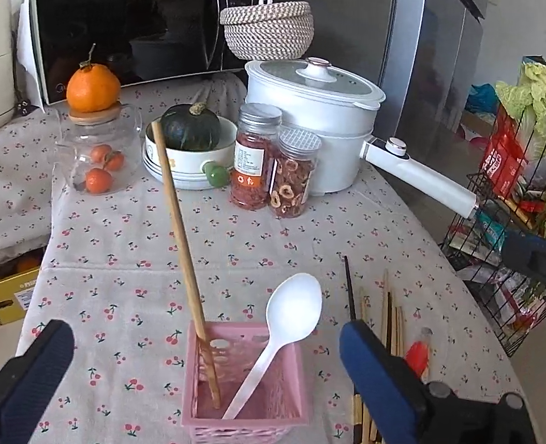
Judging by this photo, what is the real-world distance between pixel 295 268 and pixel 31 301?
12.81 inches

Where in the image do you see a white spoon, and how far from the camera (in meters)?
[282,327], 0.202 meters

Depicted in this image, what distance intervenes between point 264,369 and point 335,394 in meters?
0.121

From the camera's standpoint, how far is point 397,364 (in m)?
0.084

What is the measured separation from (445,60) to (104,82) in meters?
0.853

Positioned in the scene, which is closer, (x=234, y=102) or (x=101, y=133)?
(x=101, y=133)

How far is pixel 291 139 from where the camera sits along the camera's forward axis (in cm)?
41.3

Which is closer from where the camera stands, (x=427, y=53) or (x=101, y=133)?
(x=101, y=133)

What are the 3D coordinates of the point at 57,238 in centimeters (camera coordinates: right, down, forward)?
(-28.1, 2.0, 35.0)

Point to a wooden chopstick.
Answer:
(183,249)

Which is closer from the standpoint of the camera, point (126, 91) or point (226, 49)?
point (126, 91)

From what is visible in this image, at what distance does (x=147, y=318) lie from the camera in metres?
0.303

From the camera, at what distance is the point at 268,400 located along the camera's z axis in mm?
250

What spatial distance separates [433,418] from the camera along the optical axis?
0.062 meters

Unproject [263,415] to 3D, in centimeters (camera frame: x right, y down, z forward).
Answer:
(-0.1, 17.1, 24.7)

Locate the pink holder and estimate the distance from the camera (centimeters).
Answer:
(275, 403), 22.6 centimeters

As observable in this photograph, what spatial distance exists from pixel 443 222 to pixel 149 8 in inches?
46.09

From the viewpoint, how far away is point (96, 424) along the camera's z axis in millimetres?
204

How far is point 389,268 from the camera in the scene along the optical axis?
0.430m

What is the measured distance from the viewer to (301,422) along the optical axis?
0.534 ft
